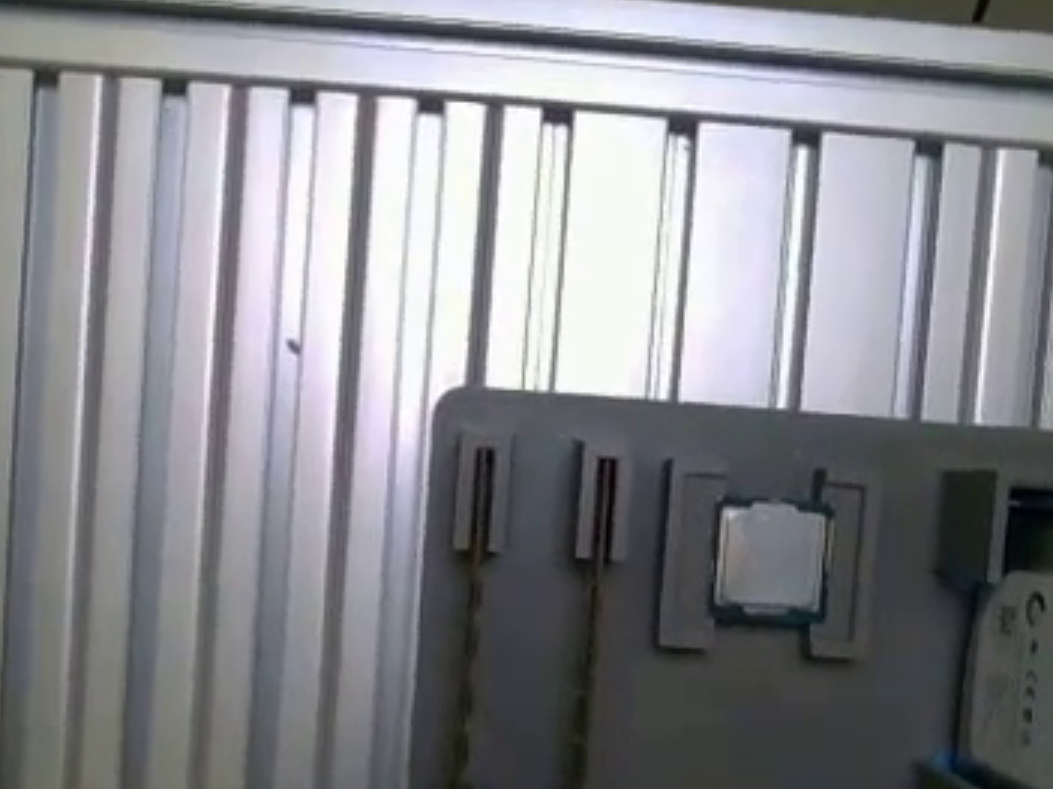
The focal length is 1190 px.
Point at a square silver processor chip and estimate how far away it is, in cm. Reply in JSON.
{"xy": [769, 571], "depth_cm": 36.0}
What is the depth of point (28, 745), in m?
0.374
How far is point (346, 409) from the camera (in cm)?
37.2
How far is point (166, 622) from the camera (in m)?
0.373
